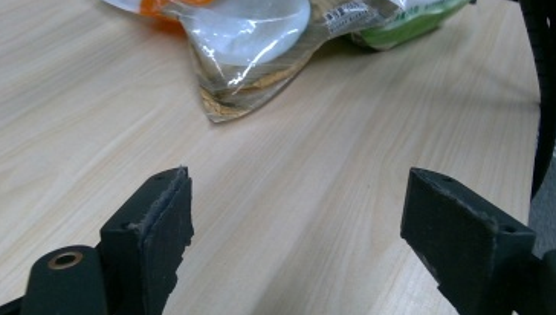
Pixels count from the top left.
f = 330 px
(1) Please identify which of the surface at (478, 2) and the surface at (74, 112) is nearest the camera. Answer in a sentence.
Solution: It's the surface at (74, 112).
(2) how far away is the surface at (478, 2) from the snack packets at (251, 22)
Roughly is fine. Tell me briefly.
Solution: ~27 cm
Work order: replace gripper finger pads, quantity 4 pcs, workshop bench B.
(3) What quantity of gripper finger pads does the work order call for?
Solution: 4 pcs
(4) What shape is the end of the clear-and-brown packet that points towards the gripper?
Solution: It narrows to a pointed corner.
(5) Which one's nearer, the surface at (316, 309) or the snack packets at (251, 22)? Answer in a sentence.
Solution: The surface at (316, 309) is nearer the lens.
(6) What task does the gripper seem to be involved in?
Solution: Picking up packaged items
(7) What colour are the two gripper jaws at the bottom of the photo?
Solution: Black
